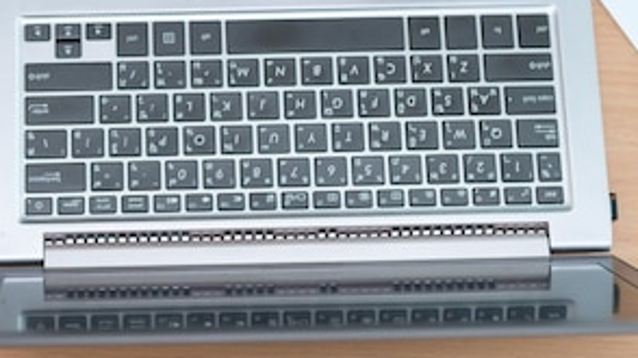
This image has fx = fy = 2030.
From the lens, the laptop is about 101.4 centimetres away.
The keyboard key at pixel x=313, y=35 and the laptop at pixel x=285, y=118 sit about 4.4 centimetres from each other.
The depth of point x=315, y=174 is 100.8 centimetres.
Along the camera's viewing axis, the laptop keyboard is 101.4 centimetres out.
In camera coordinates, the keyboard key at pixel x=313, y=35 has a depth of 102.2 centimetres.
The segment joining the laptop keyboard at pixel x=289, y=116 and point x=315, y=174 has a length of 3.2 centimetres.
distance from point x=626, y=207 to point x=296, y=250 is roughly 17.2 centimetres
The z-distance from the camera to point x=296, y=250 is 100.6 centimetres.
